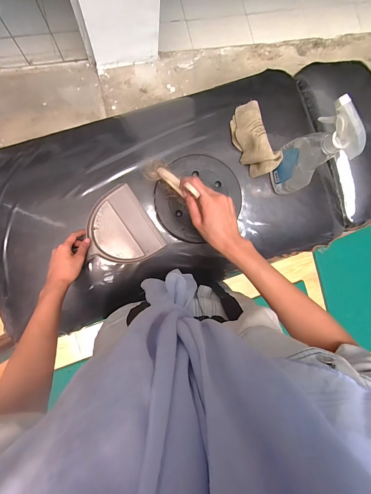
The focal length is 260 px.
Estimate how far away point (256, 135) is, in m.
0.530
